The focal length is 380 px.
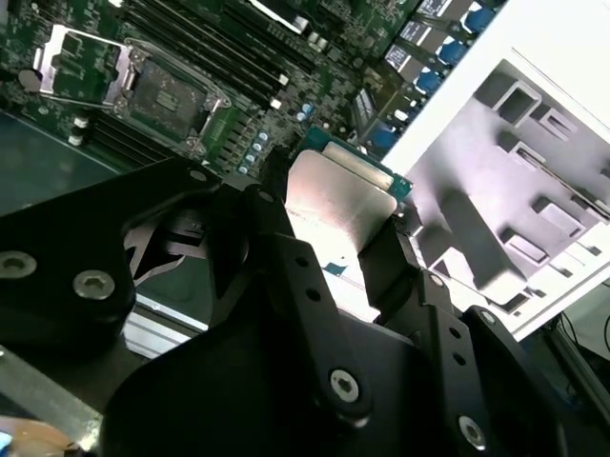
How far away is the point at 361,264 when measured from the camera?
0.501 feet

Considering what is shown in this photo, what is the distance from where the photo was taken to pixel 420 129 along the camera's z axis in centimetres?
20.3

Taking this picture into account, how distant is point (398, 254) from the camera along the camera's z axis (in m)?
0.13

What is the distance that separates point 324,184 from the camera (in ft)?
0.45

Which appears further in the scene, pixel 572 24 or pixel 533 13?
pixel 572 24

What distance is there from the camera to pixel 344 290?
1.584 ft

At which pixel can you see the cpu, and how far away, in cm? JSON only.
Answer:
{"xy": [338, 195], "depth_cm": 14.1}

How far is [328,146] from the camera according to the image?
5.25 inches

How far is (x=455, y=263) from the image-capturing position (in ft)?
1.48

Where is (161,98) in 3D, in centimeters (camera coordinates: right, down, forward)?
(-13.1, -11.8, 34.7)

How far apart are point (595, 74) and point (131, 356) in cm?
43.1

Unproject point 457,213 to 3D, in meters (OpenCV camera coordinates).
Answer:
(0.156, -0.013, 0.384)

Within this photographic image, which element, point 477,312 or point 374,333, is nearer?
point 374,333

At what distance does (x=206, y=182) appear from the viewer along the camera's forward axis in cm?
10.4

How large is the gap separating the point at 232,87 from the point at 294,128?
0.07 meters

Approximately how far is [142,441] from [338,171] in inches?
4.11

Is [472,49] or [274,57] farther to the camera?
[274,57]

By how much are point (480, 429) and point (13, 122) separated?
438mm
